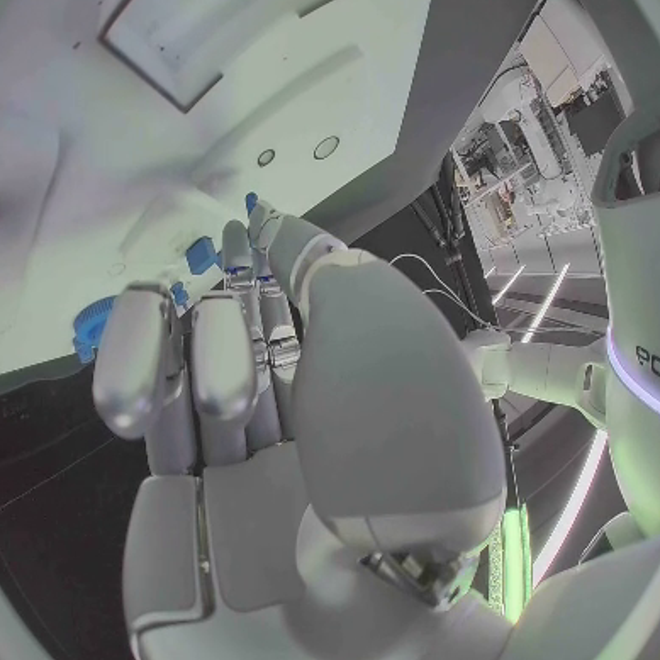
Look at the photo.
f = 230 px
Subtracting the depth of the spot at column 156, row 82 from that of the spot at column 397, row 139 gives 16.9 cm.
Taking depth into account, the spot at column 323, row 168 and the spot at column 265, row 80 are 10.5 cm apart.
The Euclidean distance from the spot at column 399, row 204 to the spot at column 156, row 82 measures 57.7 cm.
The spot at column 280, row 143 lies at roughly 11.9 cm from the camera.
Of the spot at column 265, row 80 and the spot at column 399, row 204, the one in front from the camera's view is the spot at column 265, row 80.
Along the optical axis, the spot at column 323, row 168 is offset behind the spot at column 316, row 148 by 3.3 cm.
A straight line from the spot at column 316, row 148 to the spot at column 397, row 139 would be 12.1 cm long.
